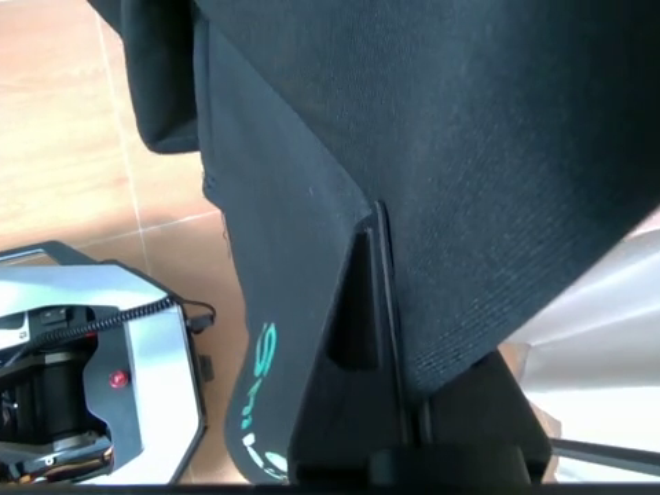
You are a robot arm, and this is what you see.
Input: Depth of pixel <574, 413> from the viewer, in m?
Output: About 0.982 m.
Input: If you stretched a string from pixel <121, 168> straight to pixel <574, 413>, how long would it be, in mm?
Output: About 1266 mm.
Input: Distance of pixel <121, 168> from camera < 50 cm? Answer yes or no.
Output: No.
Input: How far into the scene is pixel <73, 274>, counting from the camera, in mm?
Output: About 832 mm.
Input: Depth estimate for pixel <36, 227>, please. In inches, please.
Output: About 43.7 in.
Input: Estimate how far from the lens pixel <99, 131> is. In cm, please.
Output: About 120.9 cm.
